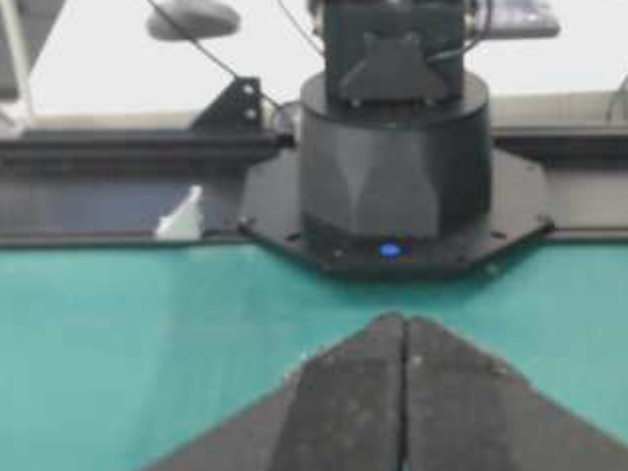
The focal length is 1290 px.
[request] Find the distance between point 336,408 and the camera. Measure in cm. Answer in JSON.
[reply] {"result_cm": 11.8}
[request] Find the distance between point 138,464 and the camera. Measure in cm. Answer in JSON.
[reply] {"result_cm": 62.5}
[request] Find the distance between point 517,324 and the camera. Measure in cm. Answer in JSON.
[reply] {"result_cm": 72.9}
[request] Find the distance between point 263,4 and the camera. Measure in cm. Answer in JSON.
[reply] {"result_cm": 131.0}
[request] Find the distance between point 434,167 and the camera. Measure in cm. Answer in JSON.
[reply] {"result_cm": 76.1}
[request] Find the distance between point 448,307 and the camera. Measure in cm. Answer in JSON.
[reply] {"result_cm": 75.0}
